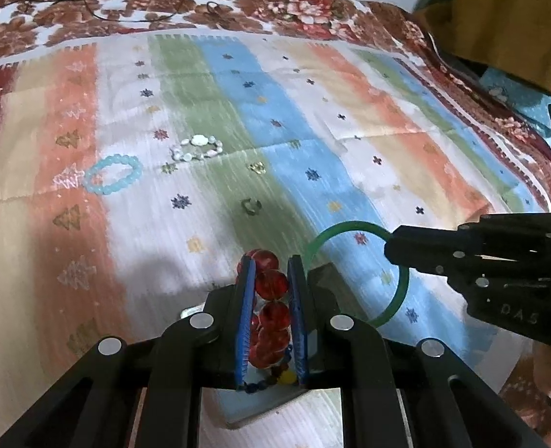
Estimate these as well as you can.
The real-world distance between the striped bedspread near (x=24, y=261) and the point at (x=54, y=280) is approximately 4.7 cm.
Measured from the camera, the small open box near (x=266, y=404) is 17.0 cm away.
The z-distance from the camera to the striped bedspread near (x=24, y=261) is 22.5 cm.
By my estimate, the point at (x=367, y=167) is 46.7 cm from the camera.
